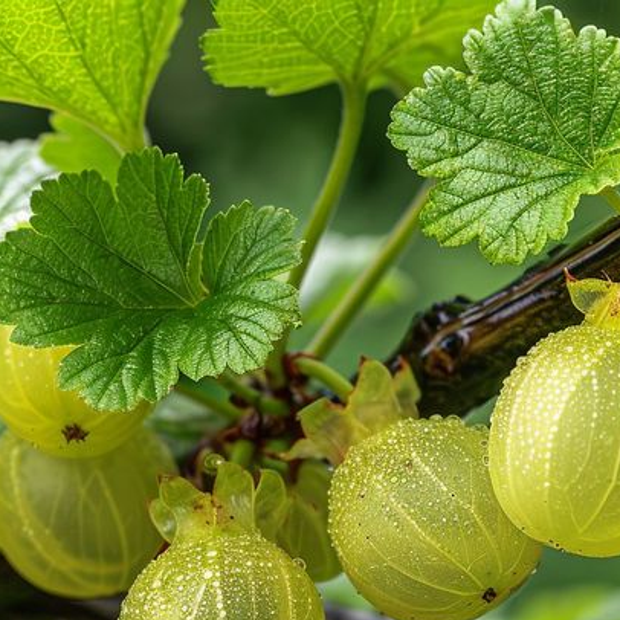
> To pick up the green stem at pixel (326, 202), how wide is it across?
0.2 cm wide.
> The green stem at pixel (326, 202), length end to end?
Roughly 3.4 cm.
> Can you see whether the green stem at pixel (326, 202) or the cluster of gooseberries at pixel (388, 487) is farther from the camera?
Probably the green stem.
